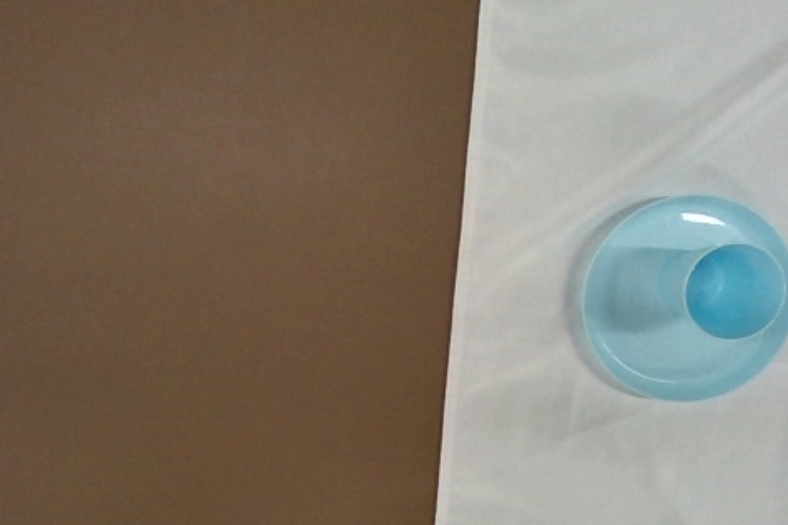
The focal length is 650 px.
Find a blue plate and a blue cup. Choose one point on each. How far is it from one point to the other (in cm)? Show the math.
Blue plate: pixel (624, 321), depth ≈ 58.0 cm
Blue cup: pixel (732, 289), depth ≈ 52.8 cm
Gap in the image plane ≈ 7.5 cm
Depth gap = 58.0 − 52.8 = 5.2 cm
Straight-line distance = √(gap in the image plane² + depth gap²) = √(7.5² + 5.2²) = 9.1 cm
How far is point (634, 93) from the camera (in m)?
0.551
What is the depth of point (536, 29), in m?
0.548
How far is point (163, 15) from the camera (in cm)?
56.9
